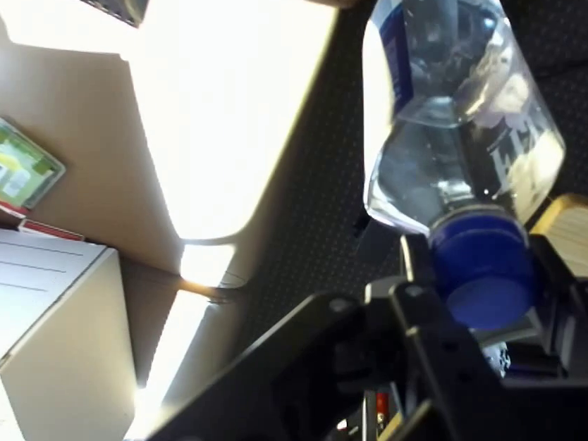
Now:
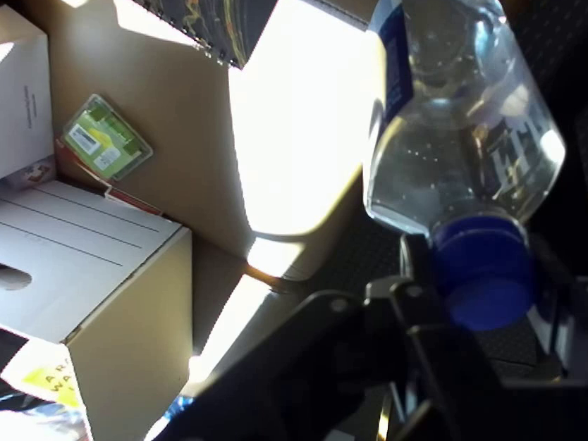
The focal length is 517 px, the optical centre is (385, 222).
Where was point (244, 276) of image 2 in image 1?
[179, 292]
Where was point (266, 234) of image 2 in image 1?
[196, 241]
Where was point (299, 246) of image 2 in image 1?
[232, 248]
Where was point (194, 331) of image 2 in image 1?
[136, 360]
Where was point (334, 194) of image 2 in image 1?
[256, 186]
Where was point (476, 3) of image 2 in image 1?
moved
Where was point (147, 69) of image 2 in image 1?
[48, 83]
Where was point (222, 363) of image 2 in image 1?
[173, 388]
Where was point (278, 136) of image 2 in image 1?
[191, 133]
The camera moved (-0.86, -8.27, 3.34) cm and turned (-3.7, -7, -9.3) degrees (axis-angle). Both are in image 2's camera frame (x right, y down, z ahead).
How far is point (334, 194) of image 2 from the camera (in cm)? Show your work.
Match in image 1: (256, 186)
Lens distortion: small
With the camera's turn undone = (256, 186) rotated by (3.7, 7, 9.3) degrees = (330, 138)
Parallax in y = 138 - 194 = -56 px
Pixels from centre = 138 - 222 = -84 px
Depth = (focal length * move down - pixels from centre * move ahead) / parallax = (517 * (-8.27) - (-84) * 3.34) / (-56) = (-4275.59 - (-280.56)) / (-56) = -3995.03 / (-56) = 71.3 cm
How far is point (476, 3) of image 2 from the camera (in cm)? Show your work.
Match in image 1: it moved, so can't triangulate
Depth by eye ≈ 20.9 cm
